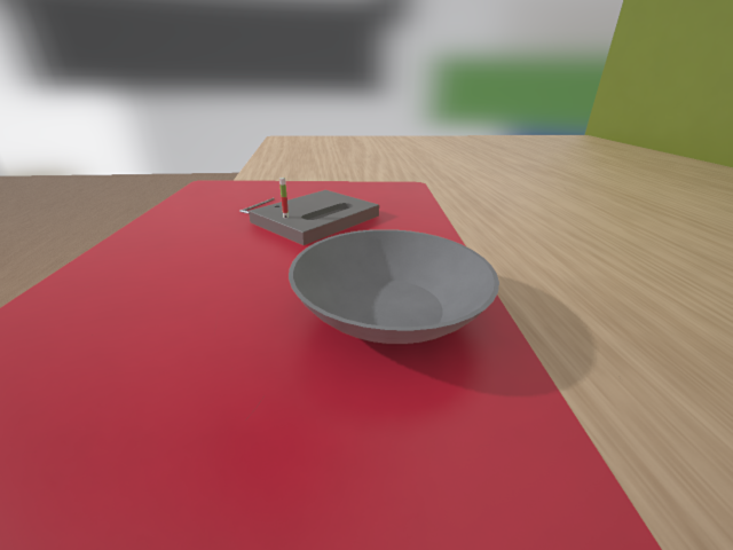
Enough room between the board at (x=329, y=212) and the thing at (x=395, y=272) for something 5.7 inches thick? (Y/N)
N.
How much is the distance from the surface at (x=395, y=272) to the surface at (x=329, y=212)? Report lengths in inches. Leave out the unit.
6.4
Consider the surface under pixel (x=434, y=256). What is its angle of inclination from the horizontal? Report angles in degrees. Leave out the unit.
53
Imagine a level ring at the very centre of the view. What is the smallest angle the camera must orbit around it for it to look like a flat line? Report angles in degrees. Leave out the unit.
29
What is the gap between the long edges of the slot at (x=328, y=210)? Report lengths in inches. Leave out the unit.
0.8
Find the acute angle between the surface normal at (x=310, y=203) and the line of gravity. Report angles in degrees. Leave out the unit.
0
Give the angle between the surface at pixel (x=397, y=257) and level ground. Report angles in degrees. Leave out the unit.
46
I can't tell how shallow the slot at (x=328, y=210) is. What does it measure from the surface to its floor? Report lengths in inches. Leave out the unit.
0.3
